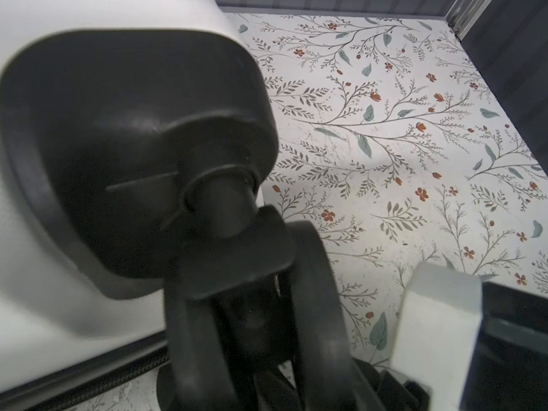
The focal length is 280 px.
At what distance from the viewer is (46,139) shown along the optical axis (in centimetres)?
6.2

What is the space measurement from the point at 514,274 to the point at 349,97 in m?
0.282

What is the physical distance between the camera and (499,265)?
12.88 inches

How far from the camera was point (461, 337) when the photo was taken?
0.078m

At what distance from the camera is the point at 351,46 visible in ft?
1.486

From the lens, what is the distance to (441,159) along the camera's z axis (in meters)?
0.382

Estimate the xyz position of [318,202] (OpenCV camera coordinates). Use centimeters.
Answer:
(5.0, -0.3, 32.3)

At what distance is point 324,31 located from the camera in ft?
1.499

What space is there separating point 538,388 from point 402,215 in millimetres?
279

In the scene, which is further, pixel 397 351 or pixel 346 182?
pixel 346 182

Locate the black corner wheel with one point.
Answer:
(317, 306)

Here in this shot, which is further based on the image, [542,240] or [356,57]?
[356,57]

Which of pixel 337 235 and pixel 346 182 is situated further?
pixel 346 182

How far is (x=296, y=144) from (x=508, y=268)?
279 millimetres

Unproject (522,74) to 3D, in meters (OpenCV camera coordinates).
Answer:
(0.418, -0.206, 0.486)

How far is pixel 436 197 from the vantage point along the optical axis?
35.4cm

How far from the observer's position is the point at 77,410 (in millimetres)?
209

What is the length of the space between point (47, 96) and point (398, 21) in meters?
0.586
